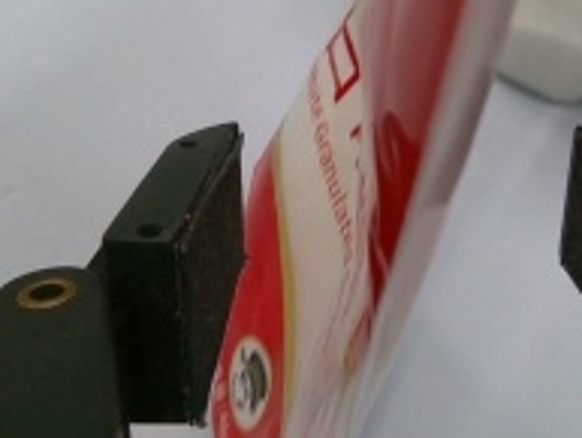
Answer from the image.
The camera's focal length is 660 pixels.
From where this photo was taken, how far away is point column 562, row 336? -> 232mm
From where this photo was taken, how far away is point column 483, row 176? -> 264mm
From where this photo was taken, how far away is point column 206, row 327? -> 90mm
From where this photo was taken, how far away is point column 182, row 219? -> 81mm
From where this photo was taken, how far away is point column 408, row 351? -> 221mm
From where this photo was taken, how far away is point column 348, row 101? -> 141mm
